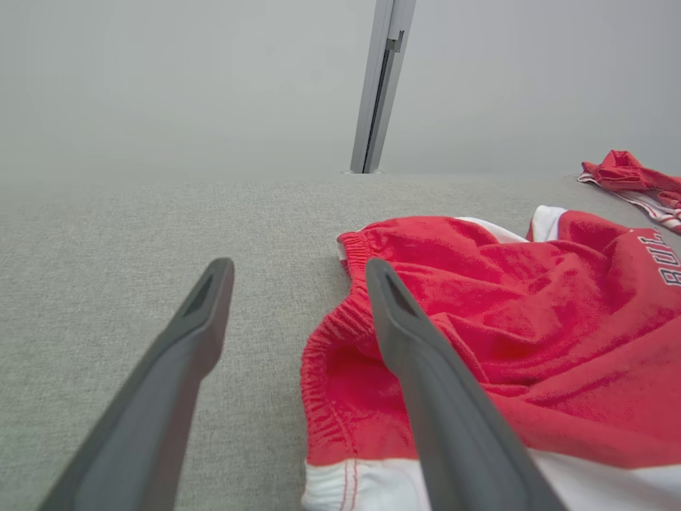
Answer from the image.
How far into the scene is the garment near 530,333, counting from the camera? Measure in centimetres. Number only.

18.8

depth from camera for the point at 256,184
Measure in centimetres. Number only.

38.7

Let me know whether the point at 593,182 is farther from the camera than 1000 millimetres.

no

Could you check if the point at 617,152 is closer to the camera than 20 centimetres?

no

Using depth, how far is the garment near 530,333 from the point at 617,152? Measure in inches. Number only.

18.4

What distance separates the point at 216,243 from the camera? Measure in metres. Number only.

0.275

